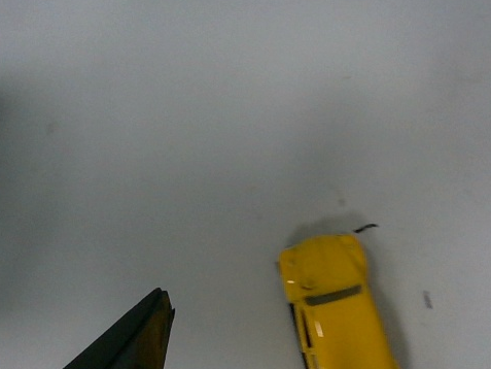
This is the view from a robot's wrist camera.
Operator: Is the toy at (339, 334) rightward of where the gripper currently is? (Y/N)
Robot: Y
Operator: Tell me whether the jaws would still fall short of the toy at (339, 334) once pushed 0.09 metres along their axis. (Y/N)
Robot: N
